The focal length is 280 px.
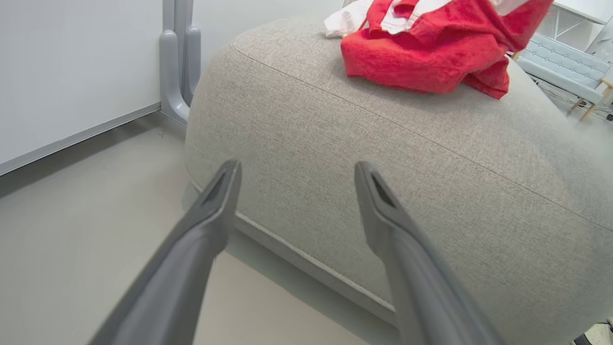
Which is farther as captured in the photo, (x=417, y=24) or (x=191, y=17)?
(x=191, y=17)

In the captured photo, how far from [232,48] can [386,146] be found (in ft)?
0.720

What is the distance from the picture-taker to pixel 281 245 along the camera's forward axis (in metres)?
0.405

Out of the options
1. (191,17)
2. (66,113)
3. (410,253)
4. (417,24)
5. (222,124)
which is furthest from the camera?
(191,17)

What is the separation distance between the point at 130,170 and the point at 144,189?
6.1 centimetres

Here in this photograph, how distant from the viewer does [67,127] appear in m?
0.438

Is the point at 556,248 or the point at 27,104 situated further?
the point at 27,104

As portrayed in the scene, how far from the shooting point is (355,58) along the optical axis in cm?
28.6

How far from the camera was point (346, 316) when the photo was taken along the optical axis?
46.7 cm

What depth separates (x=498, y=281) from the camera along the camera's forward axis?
0.969 feet

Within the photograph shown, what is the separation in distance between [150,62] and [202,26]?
0.502ft

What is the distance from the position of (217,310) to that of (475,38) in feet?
1.500

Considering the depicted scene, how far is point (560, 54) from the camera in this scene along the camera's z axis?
2.089 meters

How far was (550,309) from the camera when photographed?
0.293 metres

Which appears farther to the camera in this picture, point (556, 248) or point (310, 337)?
point (310, 337)

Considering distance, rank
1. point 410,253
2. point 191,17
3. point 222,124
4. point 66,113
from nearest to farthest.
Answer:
point 410,253, point 222,124, point 66,113, point 191,17

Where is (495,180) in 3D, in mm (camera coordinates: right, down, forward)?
(181, 7, 278)

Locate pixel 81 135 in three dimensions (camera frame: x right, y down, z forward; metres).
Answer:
(-0.402, -0.065, 0.469)

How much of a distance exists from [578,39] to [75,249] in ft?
13.715

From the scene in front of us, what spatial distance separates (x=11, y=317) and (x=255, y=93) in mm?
409

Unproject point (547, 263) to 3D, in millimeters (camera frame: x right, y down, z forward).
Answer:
(230, 87, 278)

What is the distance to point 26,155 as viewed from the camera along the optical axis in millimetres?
399

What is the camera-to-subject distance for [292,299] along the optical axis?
1.505 feet
